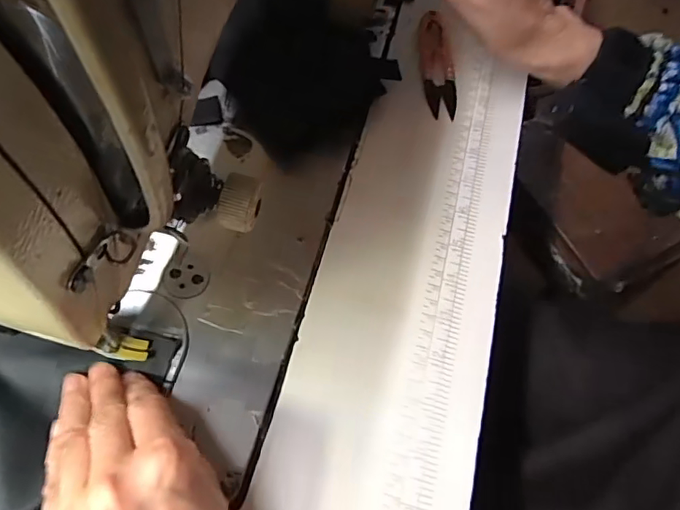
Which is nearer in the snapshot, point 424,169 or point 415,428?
point 415,428

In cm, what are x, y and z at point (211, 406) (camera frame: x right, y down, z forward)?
(-6.9, 8.1, 28.8)

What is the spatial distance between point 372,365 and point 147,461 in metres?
0.133

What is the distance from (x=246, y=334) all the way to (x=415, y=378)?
0.323 ft

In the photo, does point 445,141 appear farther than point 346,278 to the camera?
Yes

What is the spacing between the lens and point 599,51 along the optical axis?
36.4 centimetres

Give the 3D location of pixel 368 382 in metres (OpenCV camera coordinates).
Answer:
(0.015, 0.070, 0.301)

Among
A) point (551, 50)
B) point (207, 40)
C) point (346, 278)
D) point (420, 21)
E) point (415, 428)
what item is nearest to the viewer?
point (207, 40)

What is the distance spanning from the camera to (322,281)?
12.77 inches

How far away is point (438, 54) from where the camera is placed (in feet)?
1.335

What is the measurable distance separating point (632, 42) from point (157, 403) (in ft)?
1.242

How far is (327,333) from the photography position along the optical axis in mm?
310

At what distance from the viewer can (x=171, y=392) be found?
28.8cm

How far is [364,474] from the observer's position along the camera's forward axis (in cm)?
27.9

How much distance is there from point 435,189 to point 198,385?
0.642 ft

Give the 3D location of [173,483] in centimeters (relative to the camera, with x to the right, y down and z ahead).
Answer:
(-6.6, 8.9, 21.1)

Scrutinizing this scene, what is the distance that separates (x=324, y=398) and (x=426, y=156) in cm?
17.9

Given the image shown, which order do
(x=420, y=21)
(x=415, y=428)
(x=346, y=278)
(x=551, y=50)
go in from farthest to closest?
1. (x=420, y=21)
2. (x=551, y=50)
3. (x=346, y=278)
4. (x=415, y=428)

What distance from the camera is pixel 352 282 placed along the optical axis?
12.81 inches

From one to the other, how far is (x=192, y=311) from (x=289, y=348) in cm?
6.0

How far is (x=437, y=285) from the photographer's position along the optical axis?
0.331 meters

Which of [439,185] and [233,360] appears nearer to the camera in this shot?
[233,360]

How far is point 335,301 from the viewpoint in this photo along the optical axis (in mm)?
319
